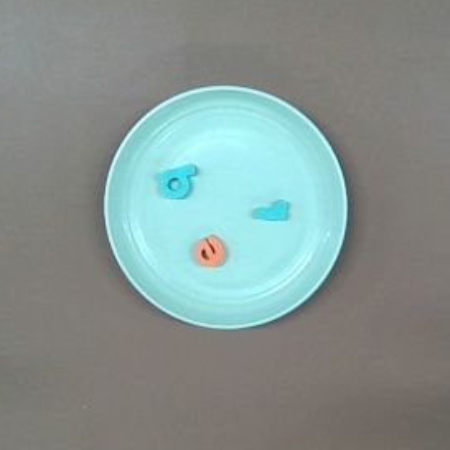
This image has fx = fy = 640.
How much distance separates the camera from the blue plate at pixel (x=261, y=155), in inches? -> 20.9 inches
